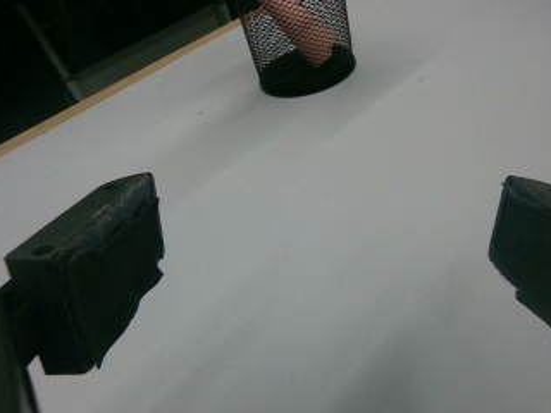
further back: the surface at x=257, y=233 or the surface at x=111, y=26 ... the surface at x=111, y=26
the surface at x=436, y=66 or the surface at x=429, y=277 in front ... the surface at x=429, y=277
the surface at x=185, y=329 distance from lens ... 0.164 m
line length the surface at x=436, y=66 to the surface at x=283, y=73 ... 0.115 m
